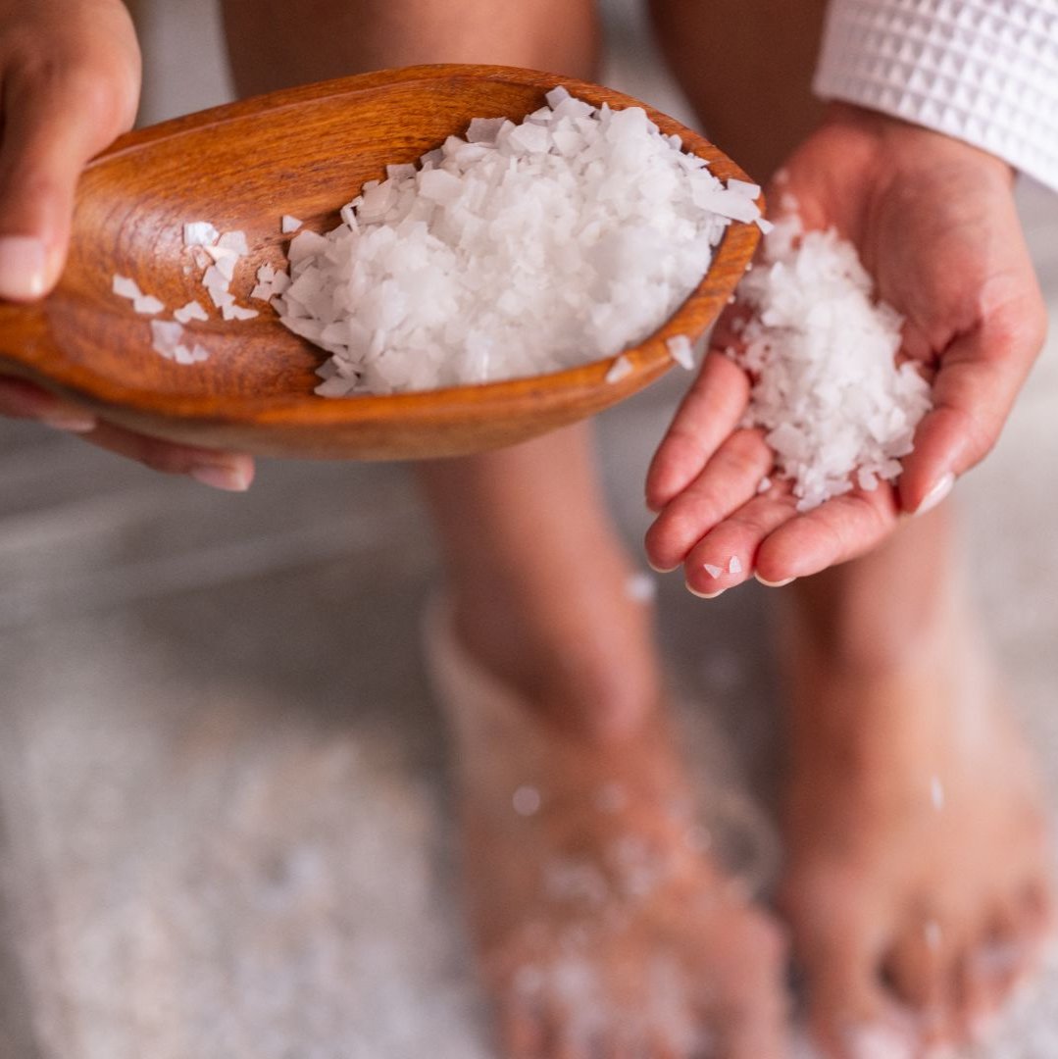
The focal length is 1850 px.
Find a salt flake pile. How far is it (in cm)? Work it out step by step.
Position in the image: (508, 253)
Edges: (284, 321), (754, 185)
Apparent size = sqrt((754 - 284)^2 + (321 - 185)^2) = 489 px
Actual size ≈ 14.0 cm
Depth = focal length * actual size / apparent size = 1850 * 14.0 / 489 = 53.0 cm
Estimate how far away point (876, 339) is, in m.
0.575
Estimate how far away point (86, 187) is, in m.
0.515
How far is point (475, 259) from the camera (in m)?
0.533
